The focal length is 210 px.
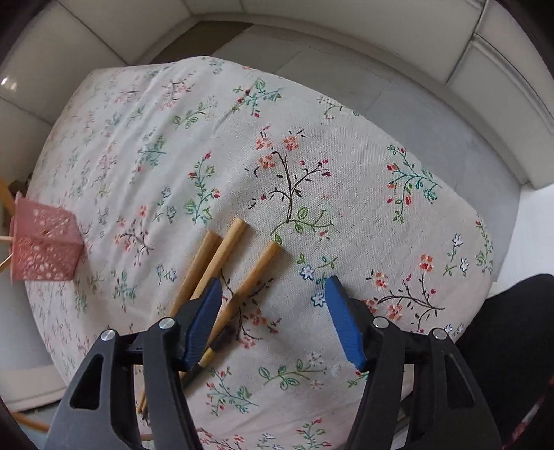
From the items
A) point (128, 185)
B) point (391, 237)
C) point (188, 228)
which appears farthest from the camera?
point (128, 185)

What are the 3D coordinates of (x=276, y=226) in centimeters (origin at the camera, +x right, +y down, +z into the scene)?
(0.2, -0.2, 13.0)

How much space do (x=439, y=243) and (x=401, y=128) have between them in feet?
1.503

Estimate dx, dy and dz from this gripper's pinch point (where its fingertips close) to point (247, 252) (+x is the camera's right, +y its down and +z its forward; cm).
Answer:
(-1.7, -2.2, 0.3)

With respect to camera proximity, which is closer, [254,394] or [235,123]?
[254,394]

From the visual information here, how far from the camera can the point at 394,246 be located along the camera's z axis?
0.113m

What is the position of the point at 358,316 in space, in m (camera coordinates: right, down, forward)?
(0.034, 0.035, 0.076)

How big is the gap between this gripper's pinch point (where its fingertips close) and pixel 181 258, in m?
0.069

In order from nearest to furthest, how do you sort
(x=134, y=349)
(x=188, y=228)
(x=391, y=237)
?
(x=134, y=349) → (x=391, y=237) → (x=188, y=228)

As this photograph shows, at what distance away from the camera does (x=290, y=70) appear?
49.9 cm

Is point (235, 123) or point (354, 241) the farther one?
point (235, 123)

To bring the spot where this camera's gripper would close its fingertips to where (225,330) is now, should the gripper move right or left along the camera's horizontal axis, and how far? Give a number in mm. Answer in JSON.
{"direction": "left", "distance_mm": 33}

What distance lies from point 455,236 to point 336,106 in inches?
4.87

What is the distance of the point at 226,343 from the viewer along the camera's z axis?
0.128 meters

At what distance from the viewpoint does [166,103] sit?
0.552ft

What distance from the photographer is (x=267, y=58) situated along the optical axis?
1.716ft

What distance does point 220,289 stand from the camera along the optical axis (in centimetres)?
11.1

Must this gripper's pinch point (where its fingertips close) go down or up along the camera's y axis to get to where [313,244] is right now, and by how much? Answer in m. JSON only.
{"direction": "up", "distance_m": 0.028}

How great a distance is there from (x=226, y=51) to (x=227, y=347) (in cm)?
86.3

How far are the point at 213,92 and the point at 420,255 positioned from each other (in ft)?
0.670

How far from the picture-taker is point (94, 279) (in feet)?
0.543

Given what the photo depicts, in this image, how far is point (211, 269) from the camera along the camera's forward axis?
0.132 m

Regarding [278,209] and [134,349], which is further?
[278,209]

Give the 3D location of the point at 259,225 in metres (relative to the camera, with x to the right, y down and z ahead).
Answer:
(-0.009, -0.003, 0.133)

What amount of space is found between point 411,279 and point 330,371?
0.077 metres

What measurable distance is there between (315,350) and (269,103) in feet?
0.572

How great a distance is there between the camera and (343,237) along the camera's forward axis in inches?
4.75
